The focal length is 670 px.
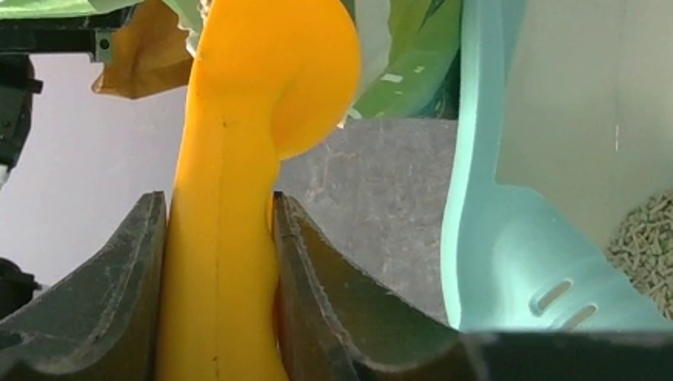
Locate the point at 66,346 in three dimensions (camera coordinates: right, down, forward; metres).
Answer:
(-0.029, 0.017, 0.069)

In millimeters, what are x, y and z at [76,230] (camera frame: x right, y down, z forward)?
(-401, 63, 983)

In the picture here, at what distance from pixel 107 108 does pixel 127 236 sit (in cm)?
92.8

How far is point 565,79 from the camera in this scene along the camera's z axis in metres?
0.307

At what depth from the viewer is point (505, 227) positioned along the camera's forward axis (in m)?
0.291

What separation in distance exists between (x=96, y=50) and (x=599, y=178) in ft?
0.895

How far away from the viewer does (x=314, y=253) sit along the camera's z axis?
107 mm

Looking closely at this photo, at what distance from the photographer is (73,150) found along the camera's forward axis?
964 mm

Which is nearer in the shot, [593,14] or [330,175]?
[593,14]

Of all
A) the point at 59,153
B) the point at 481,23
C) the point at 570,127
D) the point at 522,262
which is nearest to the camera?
the point at 481,23

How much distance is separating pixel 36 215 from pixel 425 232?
0.658m

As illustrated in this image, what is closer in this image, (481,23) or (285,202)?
(285,202)

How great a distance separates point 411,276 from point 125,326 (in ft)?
1.692

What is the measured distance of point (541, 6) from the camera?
28.2cm

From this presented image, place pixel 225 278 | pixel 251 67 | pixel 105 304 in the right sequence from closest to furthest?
pixel 105 304
pixel 225 278
pixel 251 67

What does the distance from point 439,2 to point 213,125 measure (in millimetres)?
139

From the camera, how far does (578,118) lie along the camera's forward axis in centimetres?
31.9

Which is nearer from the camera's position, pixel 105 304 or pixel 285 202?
pixel 105 304

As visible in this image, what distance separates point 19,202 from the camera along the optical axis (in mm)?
944

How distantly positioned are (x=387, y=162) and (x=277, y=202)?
1.594ft

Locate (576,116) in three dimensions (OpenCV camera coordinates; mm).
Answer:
(107, -35, 319)

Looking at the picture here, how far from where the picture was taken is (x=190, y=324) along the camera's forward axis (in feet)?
0.361

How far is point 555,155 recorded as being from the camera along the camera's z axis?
0.319m
